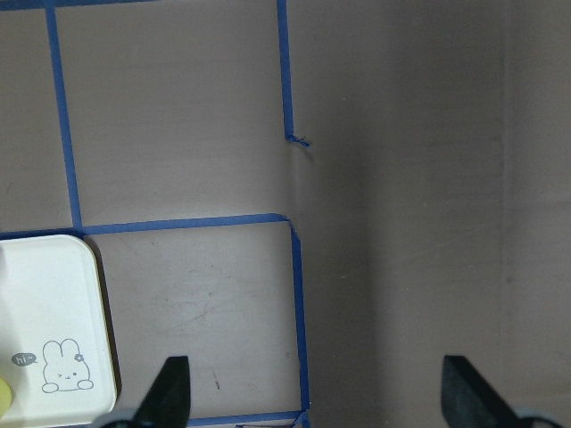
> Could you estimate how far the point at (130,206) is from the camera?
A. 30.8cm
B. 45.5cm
B. 45.5cm
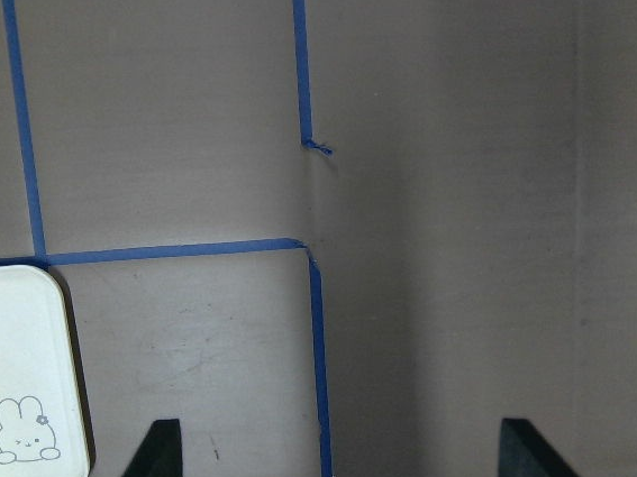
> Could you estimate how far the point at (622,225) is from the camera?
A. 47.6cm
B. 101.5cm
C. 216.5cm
A. 47.6cm
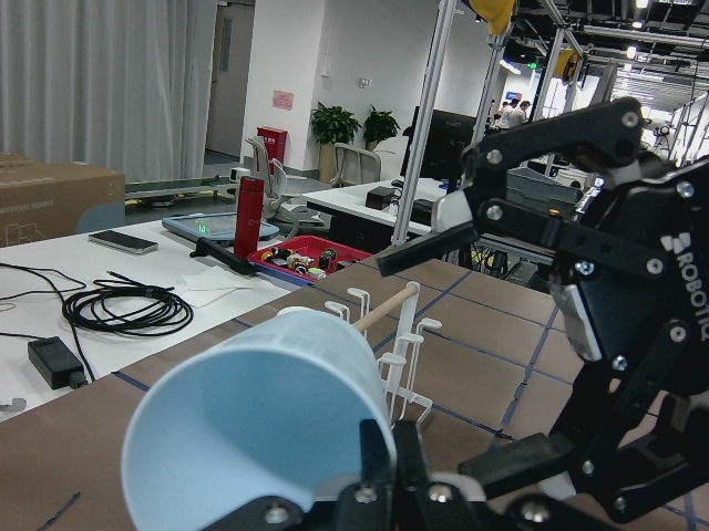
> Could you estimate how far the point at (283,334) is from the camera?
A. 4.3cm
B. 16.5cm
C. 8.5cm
B. 16.5cm
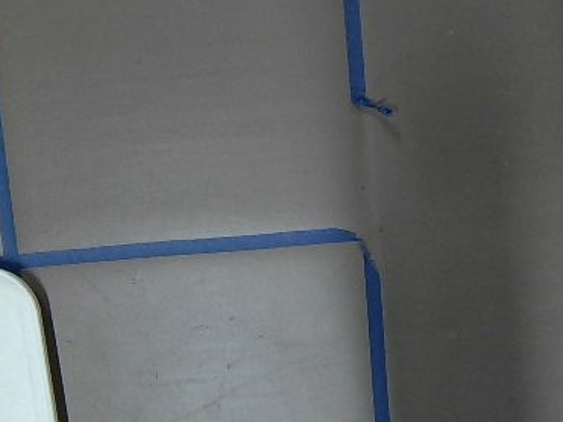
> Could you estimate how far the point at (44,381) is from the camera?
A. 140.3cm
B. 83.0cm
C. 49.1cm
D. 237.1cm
C. 49.1cm
